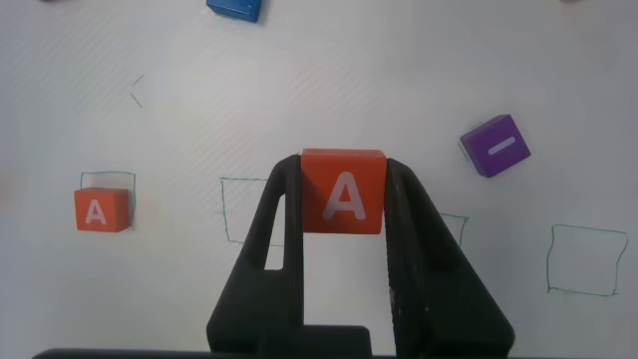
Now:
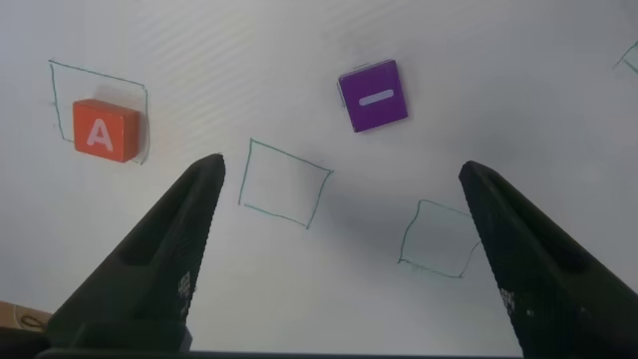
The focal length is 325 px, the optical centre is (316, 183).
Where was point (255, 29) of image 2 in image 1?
[386, 117]
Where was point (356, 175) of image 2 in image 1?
[490, 215]
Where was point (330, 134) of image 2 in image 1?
[460, 185]
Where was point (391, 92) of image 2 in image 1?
[513, 138]
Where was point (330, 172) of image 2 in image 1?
[466, 218]
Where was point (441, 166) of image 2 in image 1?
[564, 191]
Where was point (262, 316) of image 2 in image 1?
out of view
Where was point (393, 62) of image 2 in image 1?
[509, 116]
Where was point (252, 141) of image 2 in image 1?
hidden
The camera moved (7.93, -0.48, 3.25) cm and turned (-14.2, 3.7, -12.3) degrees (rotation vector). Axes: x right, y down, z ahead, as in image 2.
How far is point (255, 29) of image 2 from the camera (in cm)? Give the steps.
In image 1: (386, 117)
Lens distortion: small
With the camera's turn undone = (386, 117) rotated by (14.2, -3.7, 12.3) degrees = (391, 45)
Disparity in x = 391 - 255 = 136 px
Pixels from centre = 391 - 316 = 75 px
Depth = (focal length * move right - pixels from centre * move ahead) / disparity = (325 * 7.93 - 75 * 3.25) / 136 = (2577.25 - 243.75) / 136 = 2333.5 / 136 = 17.2 cm
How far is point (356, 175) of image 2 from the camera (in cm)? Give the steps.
In image 1: (490, 215)
Lens distortion: small
With the camera's turn undone = (490, 215) rotated by (14.2, -3.7, 12.3) degrees = (461, 168)
Disparity in x = 461 - 356 = 105 px
Pixels from centre = 461 - 316 = 145 px
Depth = (focal length * move right - pixels from centre * move ahead) / disparity = (325 * 7.93 - 145 * 3.25) / 105 = (2577.25 - 471.25) / 105 = 2106 / 105 = 20.1 cm
